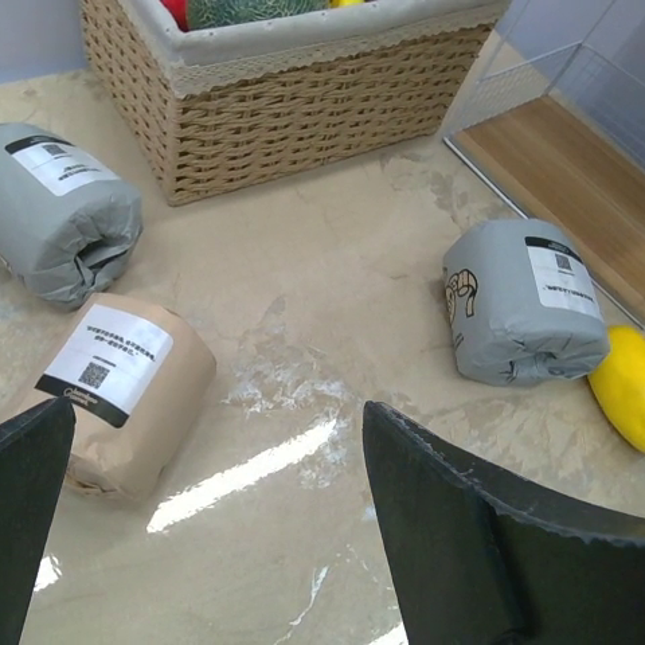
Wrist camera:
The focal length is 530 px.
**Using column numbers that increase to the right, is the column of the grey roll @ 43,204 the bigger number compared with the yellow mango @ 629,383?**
no

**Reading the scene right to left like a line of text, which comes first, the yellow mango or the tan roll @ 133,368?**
the yellow mango

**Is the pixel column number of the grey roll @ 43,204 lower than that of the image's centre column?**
yes

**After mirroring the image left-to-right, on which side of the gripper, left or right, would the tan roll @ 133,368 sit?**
right

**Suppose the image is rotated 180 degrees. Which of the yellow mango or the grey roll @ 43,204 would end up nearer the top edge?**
the yellow mango

